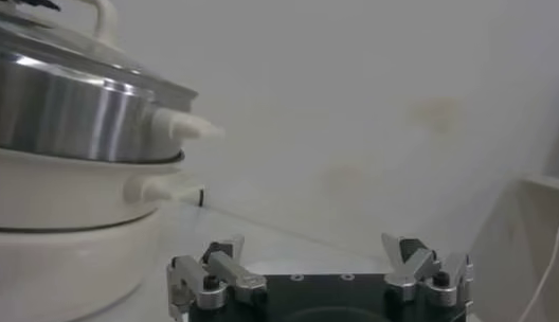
1. I'm trying to figure out if point (496, 68) or point (30, 179) is closer to the camera. Which?
point (30, 179)
2. Distance of point (158, 68) relative to point (409, 234)?
~0.607 metres
3. Compare point (58, 303) with point (409, 234): which one is closer to the camera?
point (58, 303)
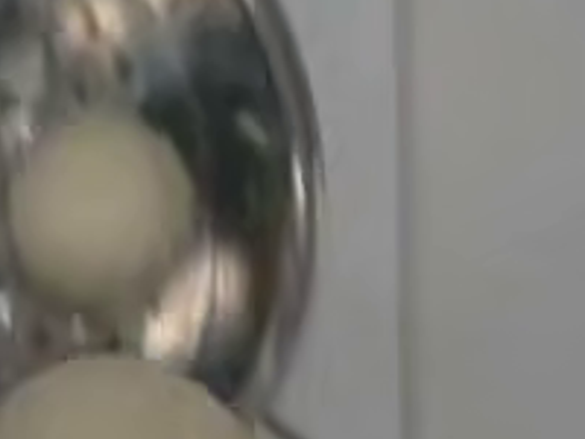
4. I'm trying to figure out if point (247, 299) or point (457, 200) is closer to the camera. Which?
point (247, 299)
5. Distance of point (416, 45) relative to point (457, 200)?
~0.110 metres
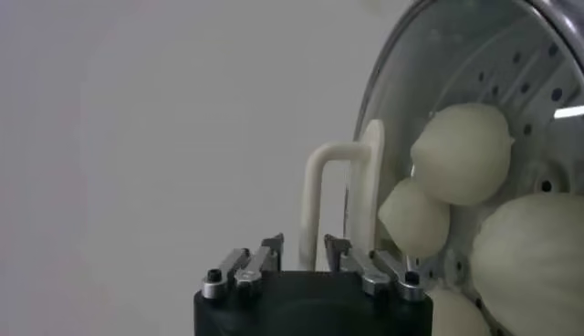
6. I'm trying to figure out if point (152, 34) or point (441, 212) is closer to the camera. Which?
point (441, 212)
7. Distance of point (152, 34) relative to point (335, 74)?
~0.322 metres
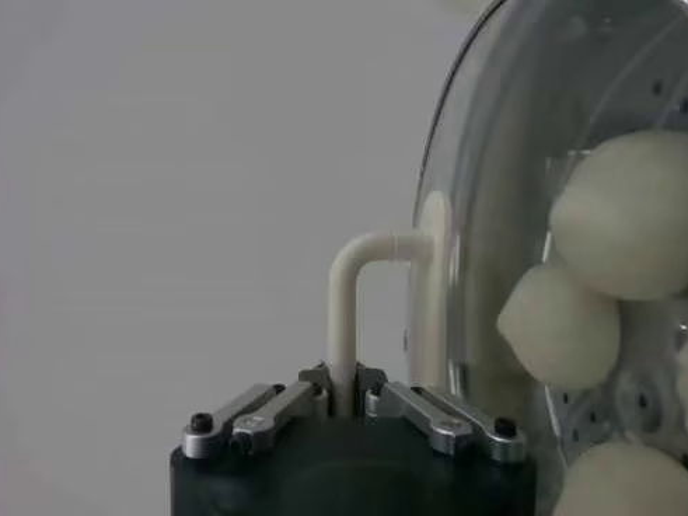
8. Distance of point (136, 199) relative to point (6, 300)?
~0.184 metres
